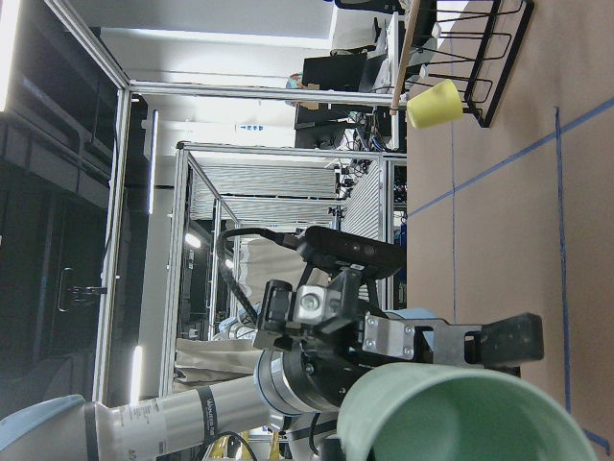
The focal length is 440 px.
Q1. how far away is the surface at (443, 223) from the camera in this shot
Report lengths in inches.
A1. 42.8 inches

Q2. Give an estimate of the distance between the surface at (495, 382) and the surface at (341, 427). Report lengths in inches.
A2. 2.8 inches

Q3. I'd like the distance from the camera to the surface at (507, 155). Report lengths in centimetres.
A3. 77.5 centimetres

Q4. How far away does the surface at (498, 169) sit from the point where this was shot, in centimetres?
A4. 80.7 centimetres

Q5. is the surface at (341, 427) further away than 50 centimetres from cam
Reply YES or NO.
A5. NO

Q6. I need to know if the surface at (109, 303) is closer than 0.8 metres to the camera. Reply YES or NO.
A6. NO

